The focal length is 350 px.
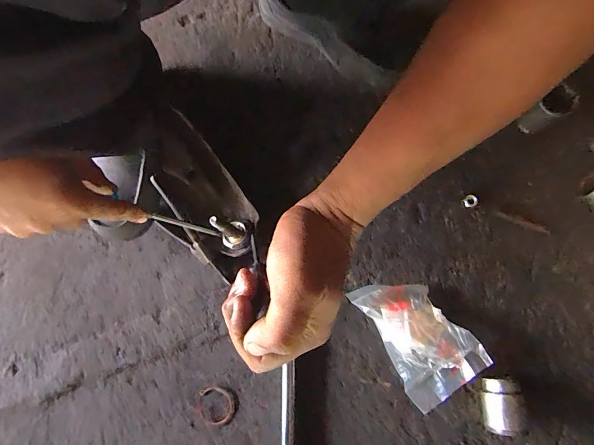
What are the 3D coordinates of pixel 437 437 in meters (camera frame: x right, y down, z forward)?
(0.175, 0.268, 0.431)

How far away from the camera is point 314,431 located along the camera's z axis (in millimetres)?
431

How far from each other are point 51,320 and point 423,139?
0.531 metres

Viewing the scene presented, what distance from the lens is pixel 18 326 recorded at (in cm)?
48.2

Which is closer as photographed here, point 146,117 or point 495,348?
point 495,348

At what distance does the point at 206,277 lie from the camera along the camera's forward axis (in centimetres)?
49.0

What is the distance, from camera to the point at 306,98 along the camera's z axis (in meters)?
0.566

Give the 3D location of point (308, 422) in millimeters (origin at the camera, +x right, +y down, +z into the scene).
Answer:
(15, 250, 434)

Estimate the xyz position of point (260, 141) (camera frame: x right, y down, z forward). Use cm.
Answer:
(-5.9, -13.1, 56.1)

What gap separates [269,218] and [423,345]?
0.282m

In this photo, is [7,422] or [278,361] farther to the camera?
[7,422]

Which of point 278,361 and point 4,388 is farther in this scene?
point 4,388

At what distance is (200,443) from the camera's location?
1.429 feet

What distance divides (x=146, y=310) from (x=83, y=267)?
0.118 m

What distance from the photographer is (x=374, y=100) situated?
21.49 inches

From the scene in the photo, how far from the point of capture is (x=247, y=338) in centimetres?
22.7

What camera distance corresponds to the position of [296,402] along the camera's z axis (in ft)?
1.433

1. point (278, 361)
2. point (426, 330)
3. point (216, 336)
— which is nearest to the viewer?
point (278, 361)

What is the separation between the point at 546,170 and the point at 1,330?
2.677 ft

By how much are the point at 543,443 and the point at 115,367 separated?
55.1 centimetres

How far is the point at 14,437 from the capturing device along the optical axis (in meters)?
0.445

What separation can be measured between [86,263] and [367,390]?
430 millimetres

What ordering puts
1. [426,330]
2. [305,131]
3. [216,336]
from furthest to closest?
[305,131], [216,336], [426,330]
